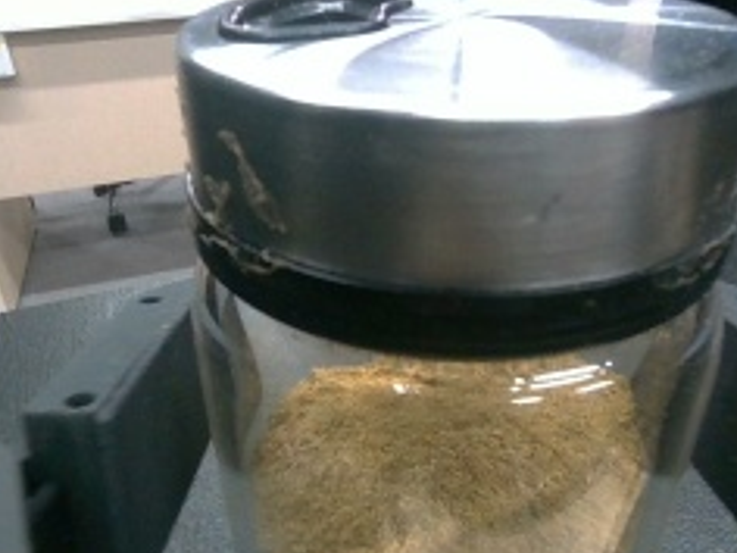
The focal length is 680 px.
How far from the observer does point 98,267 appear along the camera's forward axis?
177.9 cm

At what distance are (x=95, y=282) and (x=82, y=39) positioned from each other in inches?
24.73

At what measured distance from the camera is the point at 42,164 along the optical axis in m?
1.445

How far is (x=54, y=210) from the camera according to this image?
2038mm

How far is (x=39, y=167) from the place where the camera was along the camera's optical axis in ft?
4.745

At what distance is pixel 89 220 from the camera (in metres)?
1.989

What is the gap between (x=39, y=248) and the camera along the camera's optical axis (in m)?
1.863

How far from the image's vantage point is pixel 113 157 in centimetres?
148.0

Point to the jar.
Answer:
[457,207]

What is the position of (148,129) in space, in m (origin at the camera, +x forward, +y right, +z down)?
(1.469, -0.477, -0.319)

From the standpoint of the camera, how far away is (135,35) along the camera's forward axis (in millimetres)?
1359

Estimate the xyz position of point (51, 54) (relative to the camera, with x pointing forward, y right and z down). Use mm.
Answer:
(1335, -625, -438)
